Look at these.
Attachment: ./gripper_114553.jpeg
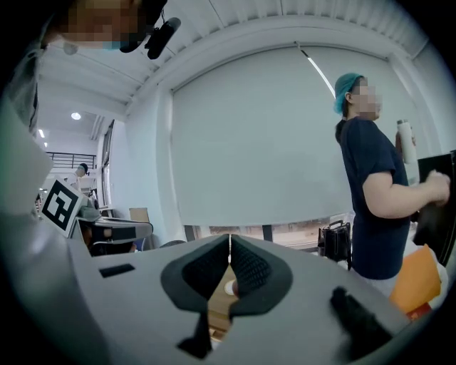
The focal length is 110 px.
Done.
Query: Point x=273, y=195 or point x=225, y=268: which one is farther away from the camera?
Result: Point x=273, y=195
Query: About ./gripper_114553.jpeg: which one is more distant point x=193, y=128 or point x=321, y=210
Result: Point x=193, y=128
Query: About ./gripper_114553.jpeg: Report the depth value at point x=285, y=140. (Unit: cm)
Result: Around 74 centimetres
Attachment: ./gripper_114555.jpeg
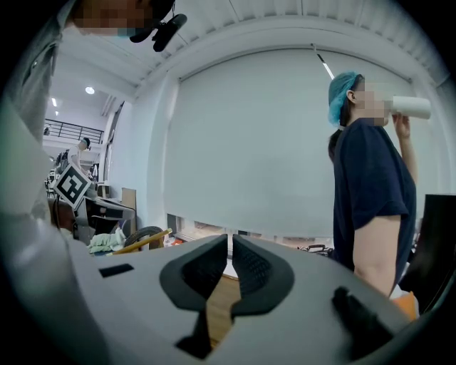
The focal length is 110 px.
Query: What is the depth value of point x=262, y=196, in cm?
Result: Around 73 centimetres
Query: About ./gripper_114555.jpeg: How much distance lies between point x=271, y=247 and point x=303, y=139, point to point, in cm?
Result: Around 80 centimetres
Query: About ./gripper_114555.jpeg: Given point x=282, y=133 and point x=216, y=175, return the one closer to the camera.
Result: Point x=282, y=133
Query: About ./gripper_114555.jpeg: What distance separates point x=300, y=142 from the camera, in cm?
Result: Around 63 centimetres
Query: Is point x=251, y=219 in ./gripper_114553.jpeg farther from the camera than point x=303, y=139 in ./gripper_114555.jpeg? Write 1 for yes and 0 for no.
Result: 1
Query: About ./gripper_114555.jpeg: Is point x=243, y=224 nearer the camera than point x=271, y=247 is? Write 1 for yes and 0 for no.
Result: 0
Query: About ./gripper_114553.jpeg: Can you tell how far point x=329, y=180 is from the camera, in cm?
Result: Around 63 centimetres
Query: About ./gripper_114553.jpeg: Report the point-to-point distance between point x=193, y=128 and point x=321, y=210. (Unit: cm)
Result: Around 139 centimetres
